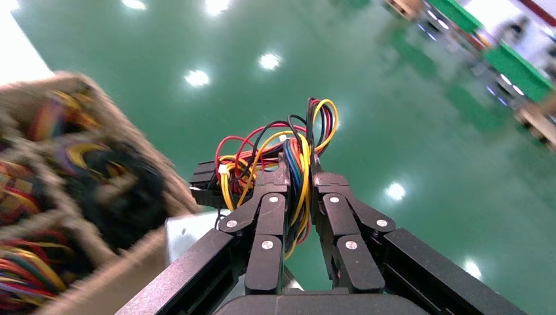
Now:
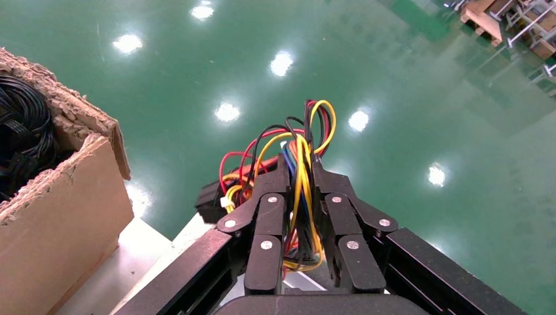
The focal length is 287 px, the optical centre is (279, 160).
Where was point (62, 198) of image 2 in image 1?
[157, 254]
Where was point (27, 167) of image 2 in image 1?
[139, 226]
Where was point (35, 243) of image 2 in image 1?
[134, 280]
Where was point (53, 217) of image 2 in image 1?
[148, 265]
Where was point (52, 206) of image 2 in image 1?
[151, 259]
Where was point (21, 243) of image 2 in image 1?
[129, 279]
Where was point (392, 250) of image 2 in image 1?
on the gripper
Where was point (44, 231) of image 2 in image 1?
[141, 273]
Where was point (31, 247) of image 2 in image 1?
[131, 282]
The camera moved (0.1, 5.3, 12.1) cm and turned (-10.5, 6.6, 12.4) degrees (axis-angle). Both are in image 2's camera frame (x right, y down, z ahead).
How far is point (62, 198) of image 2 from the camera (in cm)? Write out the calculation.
In image 1: (157, 254)
Lens distortion: small
Corrected for the turn = (157, 254) rotated by (10.5, -6.6, -12.4) degrees = (141, 229)
Disparity in x = 141 - 62 = 79 px
Pixels from centre = 141 - 279 = -138 px
Depth = (focal length × move right - pixels from centre × move ahead) / disparity = (287 × 0.1 - (-138) × 12.1) / 79 = (28.7 - (-1669.8)) / 79 = 1698.5 / 79 = 21.5 cm
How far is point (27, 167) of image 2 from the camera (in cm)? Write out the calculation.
In image 1: (139, 226)
Lens distortion: small
Corrected for the turn = (139, 226) rotated by (10.5, -6.6, -12.4) degrees = (114, 208)
Disparity in x = 114 - 27 = 87 px
Pixels from centre = 114 - 279 = -165 px
Depth = (focal length × move right - pixels from centre × move ahead) / disparity = (287 × 0.1 - (-165) × 12.1) / 87 = (28.7 - (-1996.5)) / 87 = 2025.2 / 87 = 23.3 cm
